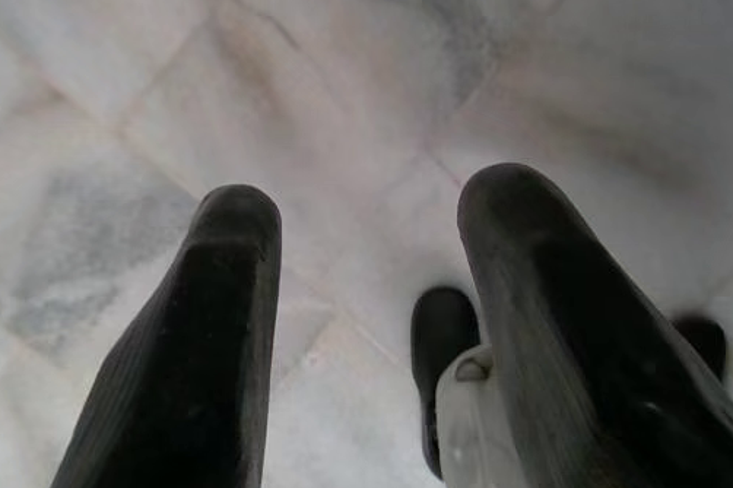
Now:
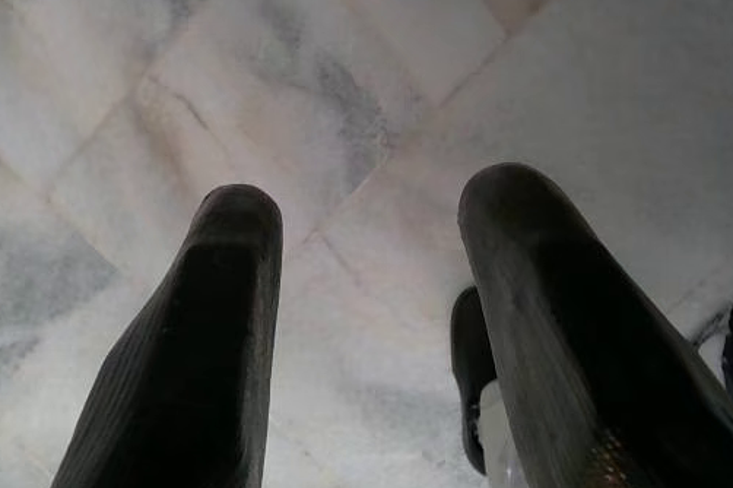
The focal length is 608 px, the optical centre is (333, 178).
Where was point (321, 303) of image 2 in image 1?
[435, 225]
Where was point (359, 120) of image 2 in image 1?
[464, 31]
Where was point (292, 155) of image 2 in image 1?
[394, 72]
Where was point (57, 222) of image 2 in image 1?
[134, 160]
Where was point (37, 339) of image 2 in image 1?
[117, 290]
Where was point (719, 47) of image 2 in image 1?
out of view
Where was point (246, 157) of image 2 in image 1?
[343, 76]
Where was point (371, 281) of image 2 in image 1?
hidden
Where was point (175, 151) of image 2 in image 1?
[265, 74]
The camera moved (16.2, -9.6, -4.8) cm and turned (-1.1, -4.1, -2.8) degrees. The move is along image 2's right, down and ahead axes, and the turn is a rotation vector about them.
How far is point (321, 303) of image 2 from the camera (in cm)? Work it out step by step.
In image 1: (435, 225)
Lens distortion: small
Corrected for the turn = (435, 225) rotated by (1.1, 4.1, 2.8) degrees = (478, 220)
Disparity in x = 478 - 321 = 157 px
Pixels from centre = 478 - 333 = 145 px
Depth = (focal length * move right - pixels from centre * move ahead) / disparity = (608 * 16.2 - 145 * (-4.8)) / 157 = (9849.6 - (-696)) / 157 = 10545.6 / 157 = 67.2 cm
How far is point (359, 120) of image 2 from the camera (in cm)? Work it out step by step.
In image 1: (464, 31)
Lens distortion: small
Corrected for the turn = (464, 31) rotated by (1.1, 4.1, 2.8) degrees = (519, 24)
Disparity in x = 519 - 359 = 160 px
Pixels from centre = 519 - 333 = 186 px
Depth = (focal length * move right - pixels from centre * move ahead) / disparity = (608 * 16.2 - 186 * (-4.8)) / 160 = (9849.6 - (-892.8)) / 160 = 10742.4 / 160 = 67.1 cm
